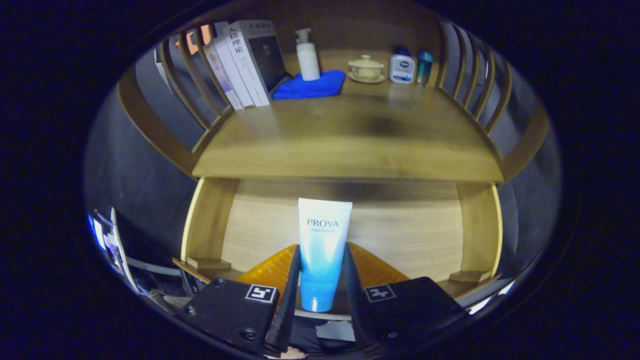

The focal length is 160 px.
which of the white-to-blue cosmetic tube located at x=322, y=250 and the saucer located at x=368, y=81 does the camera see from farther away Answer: the saucer
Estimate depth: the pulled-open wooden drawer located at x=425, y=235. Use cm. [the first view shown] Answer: about 23.0 centimetres
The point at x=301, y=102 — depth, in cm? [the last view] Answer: about 27.5 centimetres
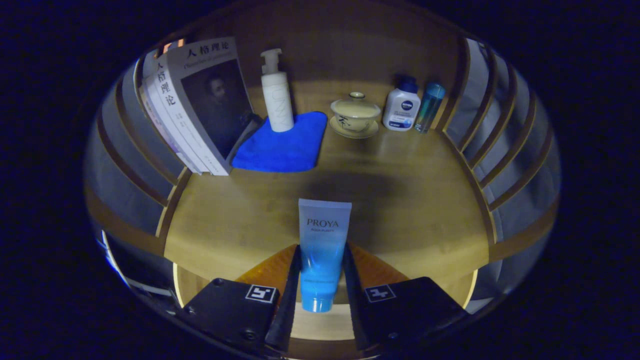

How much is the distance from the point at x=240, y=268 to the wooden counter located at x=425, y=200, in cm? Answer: about 25.6 centimetres
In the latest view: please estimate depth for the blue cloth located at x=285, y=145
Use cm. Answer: about 23.8 centimetres
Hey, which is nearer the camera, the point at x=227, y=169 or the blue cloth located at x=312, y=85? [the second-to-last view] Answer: the point at x=227, y=169
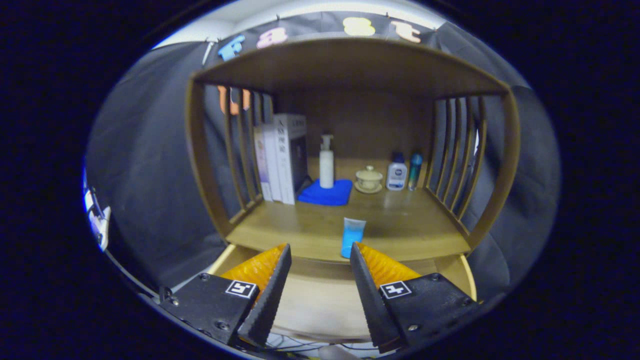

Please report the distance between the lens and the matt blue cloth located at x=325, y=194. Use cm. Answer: about 45.0 centimetres
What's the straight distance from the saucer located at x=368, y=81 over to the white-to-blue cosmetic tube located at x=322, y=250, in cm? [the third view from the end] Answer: about 37.4 centimetres
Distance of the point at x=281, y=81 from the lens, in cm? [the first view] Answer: about 30.2 centimetres
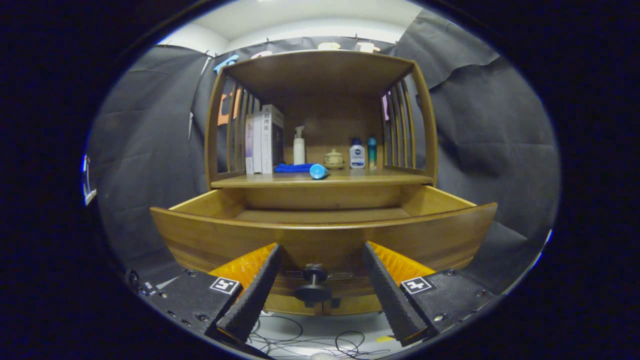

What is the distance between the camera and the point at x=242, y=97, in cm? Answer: about 42.9 centimetres
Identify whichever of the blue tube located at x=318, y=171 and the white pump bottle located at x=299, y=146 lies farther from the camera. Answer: the white pump bottle
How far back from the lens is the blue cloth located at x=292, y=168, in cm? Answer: about 52.4 centimetres
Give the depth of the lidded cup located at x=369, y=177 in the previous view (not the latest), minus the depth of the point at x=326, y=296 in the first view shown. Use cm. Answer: 34.1 centimetres
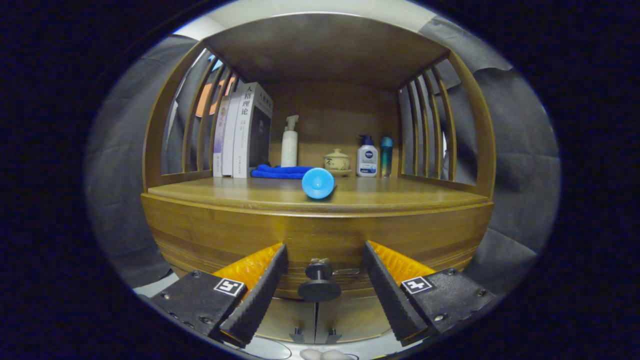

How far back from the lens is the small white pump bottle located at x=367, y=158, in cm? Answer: about 45.0 centimetres
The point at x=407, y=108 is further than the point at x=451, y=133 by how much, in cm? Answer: about 17.9 centimetres
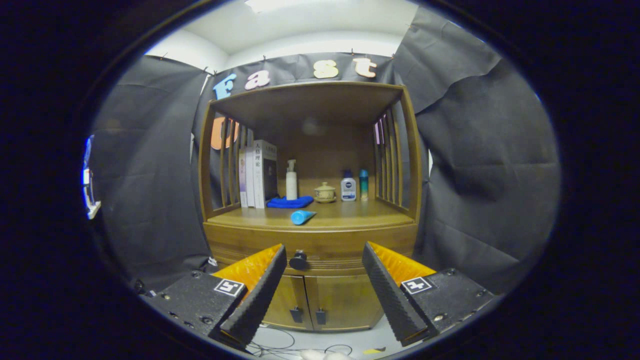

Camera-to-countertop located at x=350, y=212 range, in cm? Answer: about 45.2 centimetres
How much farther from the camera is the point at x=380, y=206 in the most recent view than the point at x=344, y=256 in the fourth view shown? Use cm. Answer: 36.0 centimetres
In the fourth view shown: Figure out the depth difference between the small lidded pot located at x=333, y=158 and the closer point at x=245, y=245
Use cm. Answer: about 43.7 centimetres
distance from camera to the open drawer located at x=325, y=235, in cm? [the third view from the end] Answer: about 13.9 centimetres
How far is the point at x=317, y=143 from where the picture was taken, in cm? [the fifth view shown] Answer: about 47.5 centimetres
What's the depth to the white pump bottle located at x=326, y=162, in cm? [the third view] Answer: about 48.3 centimetres
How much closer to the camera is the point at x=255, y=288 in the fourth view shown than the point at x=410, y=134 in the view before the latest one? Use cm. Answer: 35.6 centimetres
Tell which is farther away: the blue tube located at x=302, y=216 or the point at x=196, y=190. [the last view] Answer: the point at x=196, y=190
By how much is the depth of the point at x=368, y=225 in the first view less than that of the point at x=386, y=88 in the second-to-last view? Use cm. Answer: 19.1 centimetres
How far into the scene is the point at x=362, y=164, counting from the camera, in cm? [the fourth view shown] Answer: about 62.5 centimetres
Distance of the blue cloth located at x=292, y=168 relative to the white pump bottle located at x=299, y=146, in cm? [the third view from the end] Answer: about 13.2 centimetres
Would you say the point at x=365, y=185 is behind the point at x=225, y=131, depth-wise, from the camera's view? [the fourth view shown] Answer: no
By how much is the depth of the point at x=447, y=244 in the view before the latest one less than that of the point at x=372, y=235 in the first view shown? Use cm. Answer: 10.2 centimetres
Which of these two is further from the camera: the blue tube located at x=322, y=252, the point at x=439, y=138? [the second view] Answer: the point at x=439, y=138
